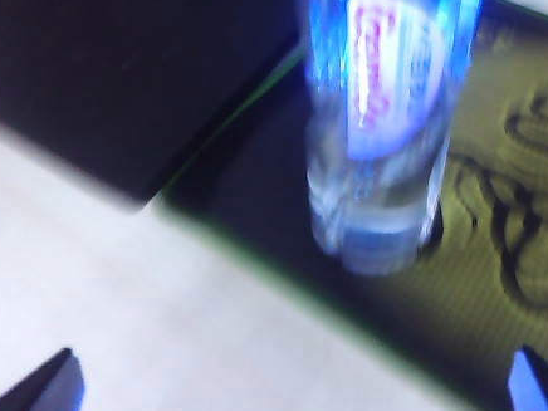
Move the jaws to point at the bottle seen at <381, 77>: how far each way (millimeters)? Move the gripper 16 mm right and 6 mm up.
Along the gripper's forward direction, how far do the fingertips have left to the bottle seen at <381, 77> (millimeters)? 88 mm.
